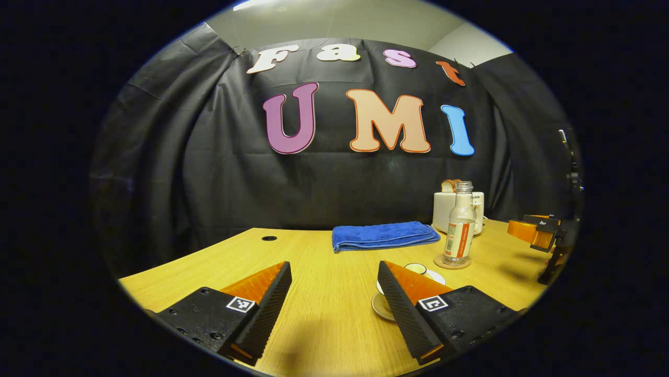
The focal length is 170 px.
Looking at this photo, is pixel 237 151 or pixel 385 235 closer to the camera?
pixel 385 235

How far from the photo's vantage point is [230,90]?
554 mm

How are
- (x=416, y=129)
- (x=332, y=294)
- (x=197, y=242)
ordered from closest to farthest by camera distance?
(x=332, y=294) < (x=197, y=242) < (x=416, y=129)

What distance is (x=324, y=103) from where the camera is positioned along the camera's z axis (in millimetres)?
603

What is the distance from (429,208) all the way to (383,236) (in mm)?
289

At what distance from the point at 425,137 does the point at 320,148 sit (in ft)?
1.45

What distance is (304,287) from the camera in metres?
0.24

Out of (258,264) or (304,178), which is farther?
(304,178)

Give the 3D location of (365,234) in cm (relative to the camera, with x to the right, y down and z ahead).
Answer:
(10.2, 15.9, 51.4)

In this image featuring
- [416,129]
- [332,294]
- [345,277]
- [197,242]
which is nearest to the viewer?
[332,294]

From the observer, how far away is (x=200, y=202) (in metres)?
0.48

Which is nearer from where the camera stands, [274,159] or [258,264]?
[258,264]

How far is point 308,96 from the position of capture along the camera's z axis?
51.2 cm

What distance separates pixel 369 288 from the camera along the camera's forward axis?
234 millimetres

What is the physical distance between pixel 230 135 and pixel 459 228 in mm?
836

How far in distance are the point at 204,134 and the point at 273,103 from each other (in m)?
0.33

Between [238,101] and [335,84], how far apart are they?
0.46 metres

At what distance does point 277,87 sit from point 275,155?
38.5cm

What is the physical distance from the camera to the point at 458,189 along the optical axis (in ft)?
0.85

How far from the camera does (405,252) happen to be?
0.39 m

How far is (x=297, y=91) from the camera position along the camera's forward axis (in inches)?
20.86

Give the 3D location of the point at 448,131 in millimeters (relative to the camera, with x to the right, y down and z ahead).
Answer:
(519, -304, 578)

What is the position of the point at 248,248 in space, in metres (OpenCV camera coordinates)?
(-0.241, 0.186, 0.405)
